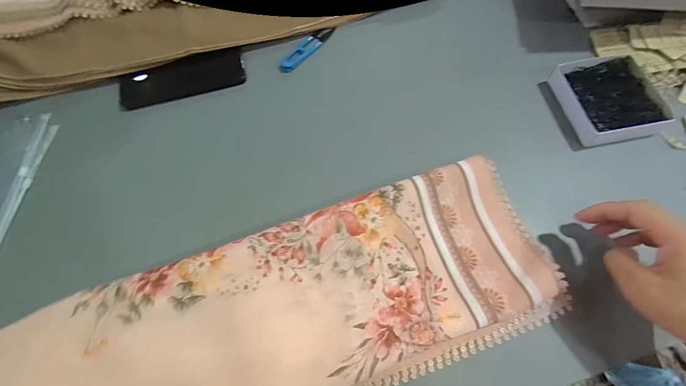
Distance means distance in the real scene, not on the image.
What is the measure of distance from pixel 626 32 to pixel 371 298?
0.490 m

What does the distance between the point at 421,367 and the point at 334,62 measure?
1.283 ft

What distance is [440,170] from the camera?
0.388m

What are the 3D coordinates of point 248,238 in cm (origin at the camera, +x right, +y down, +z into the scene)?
(-9.8, 4.7, 36.4)

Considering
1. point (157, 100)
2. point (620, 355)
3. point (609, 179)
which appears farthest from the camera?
point (157, 100)

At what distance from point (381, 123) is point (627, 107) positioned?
0.969ft

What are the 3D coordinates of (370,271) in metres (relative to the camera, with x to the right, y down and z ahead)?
(0.029, 0.081, 0.360)

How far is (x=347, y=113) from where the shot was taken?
49.8 cm

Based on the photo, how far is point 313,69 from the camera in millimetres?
486

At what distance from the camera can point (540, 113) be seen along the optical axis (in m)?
0.440

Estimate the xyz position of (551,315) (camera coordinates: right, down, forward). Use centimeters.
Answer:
(20.5, 12.0, 34.2)

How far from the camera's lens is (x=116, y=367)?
33.1 centimetres

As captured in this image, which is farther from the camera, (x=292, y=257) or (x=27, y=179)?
(x=27, y=179)

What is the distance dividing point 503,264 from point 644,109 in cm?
26.4

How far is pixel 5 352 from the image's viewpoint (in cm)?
31.2

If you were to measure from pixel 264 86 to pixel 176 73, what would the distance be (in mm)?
122

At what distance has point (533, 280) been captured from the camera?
1.101 feet

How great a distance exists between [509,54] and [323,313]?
0.417m

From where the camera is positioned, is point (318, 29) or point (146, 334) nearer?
point (146, 334)

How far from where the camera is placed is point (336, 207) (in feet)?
1.228

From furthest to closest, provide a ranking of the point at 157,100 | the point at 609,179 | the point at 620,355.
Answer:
1. the point at 157,100
2. the point at 609,179
3. the point at 620,355

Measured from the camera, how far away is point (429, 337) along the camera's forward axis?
1.060ft

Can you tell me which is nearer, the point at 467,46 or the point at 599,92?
the point at 599,92
